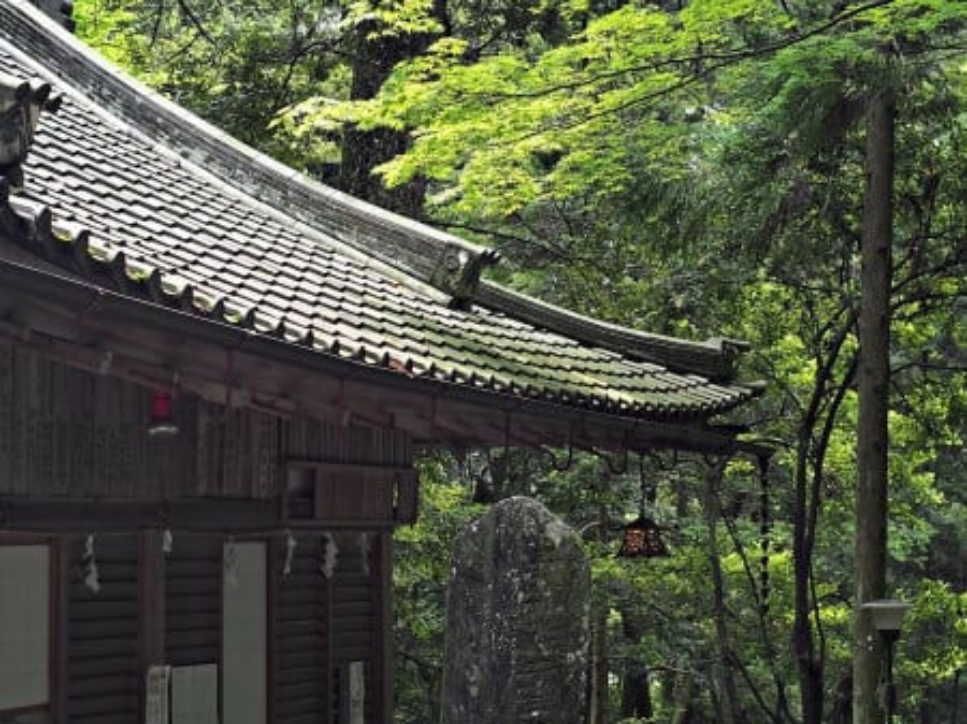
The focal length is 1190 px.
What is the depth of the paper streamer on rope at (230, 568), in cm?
764.1
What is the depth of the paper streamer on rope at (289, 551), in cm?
814.8
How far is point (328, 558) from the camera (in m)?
8.56
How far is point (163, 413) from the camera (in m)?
6.46
